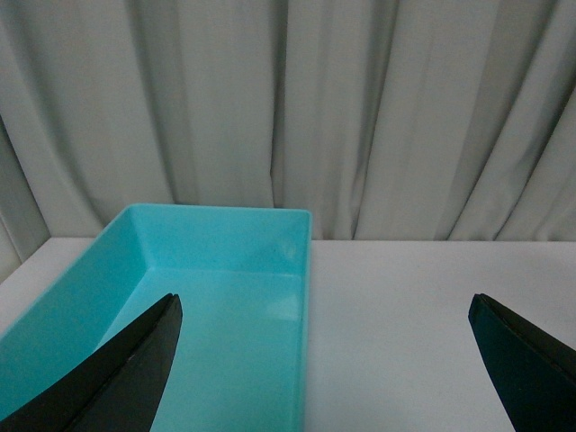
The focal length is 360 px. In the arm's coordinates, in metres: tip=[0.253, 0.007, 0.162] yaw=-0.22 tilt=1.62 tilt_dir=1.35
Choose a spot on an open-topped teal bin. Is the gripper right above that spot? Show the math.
Open-topped teal bin: at (82, 298)
Going straight down, the gripper lands: below the image
Gap right in the image ≈ -0.218 m
Gap up in the image ≈ 0.215 m
Image right, in the arm's axes = (cos(yaw), sin(yaw)) = (cos(-0.22), sin(-0.22)) = (0.976, -0.218)
Image up, in the arm's axes = (-sin(yaw), cos(yaw)) = (0.218, 0.976)
Move = gap right × image right + gap up × image up = -0.218 × (0.976, -0.218) + 0.215 × (0.218, 0.976) = (-0.166, 0.257) m
Goal = tip + move = (0.253, 0.007) + (-0.166, 0.257) = (0.087, 0.264) m
Length of the move = √((-0.166)² + 0.257²) = 0.306 m
Lined up (within 0.02 m)? 0.306 ≥ 0.02, so no
